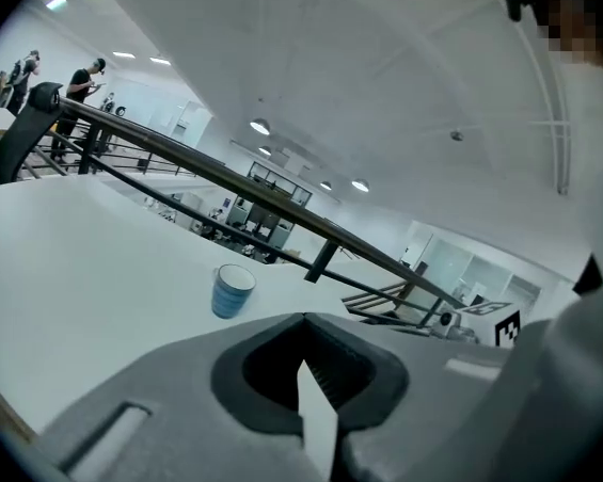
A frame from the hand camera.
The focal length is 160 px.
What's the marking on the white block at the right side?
Black-and-white square fiducial-style markers
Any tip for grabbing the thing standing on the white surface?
Grip its sides gently and keep it upright
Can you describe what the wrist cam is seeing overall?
The view is tilted, with the gripper at the bottom and a cup on a white table ahead of it. Behind a dark railing is a big, bright indoor space with hanging lamps. A couple of people in dark clothes are standing at the upper left.
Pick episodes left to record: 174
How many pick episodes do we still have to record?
174 episodes
Which of the two, the cup at pixel 233,291 or the spot at pixel 187,163, is further from the camera? Use a full sentence.
From the camera's viewpoint, the farther of the cup at pixel 233,291 and the spot at pixel 187,163 is the spot at pixel 187,163.
